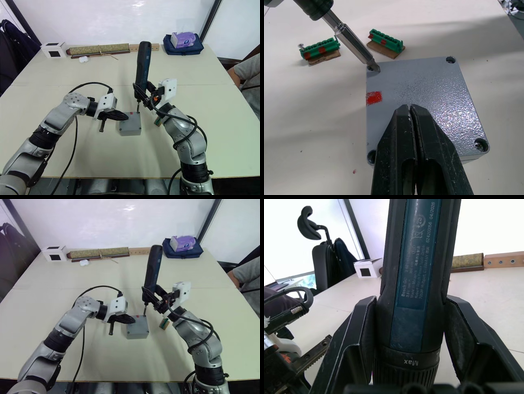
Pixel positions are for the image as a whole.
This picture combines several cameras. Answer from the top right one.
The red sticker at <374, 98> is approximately 11 millimetres in width.
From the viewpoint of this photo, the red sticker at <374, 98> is 106 millimetres away.
